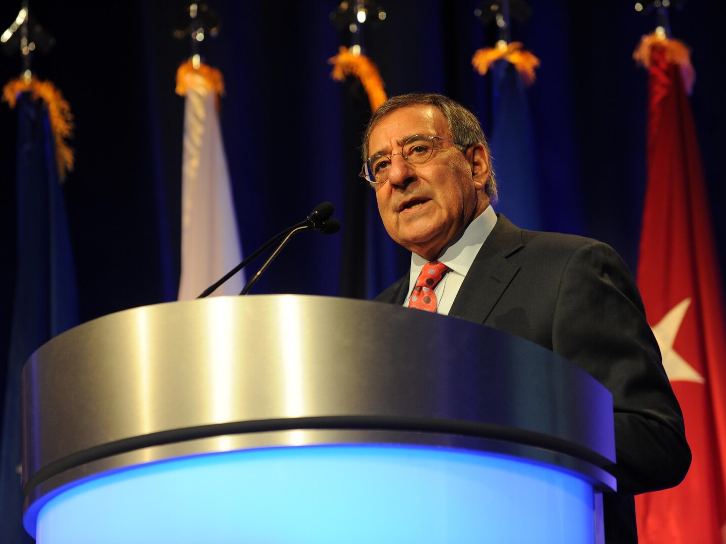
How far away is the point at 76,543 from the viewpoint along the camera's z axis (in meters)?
1.96

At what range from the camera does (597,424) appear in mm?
2162

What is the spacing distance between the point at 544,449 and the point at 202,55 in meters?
6.71

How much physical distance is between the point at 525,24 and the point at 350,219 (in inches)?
50.3

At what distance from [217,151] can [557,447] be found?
592cm

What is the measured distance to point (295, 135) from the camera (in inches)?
333

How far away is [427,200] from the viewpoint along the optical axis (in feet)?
14.1

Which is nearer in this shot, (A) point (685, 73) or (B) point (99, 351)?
(B) point (99, 351)

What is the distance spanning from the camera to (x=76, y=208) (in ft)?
27.1

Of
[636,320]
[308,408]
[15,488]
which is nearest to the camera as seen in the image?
[308,408]

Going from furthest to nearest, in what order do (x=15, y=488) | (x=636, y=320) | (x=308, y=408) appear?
(x=15, y=488) > (x=636, y=320) > (x=308, y=408)

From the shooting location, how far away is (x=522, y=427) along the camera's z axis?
6.35ft

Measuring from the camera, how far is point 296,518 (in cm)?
178

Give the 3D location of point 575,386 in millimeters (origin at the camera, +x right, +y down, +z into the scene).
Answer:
(238, 129, 2085)

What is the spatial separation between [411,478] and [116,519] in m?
0.30

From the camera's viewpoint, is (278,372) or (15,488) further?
(15,488)

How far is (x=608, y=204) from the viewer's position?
7.51 metres

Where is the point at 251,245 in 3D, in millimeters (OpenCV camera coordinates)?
(-498, -121, 8326)

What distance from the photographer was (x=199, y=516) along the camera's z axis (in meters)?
1.82

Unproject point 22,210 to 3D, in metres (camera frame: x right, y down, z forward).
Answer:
(-1.42, -0.26, 7.77)

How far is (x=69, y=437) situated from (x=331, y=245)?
6221 millimetres

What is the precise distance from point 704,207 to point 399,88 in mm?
1521

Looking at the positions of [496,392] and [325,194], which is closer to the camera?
[496,392]
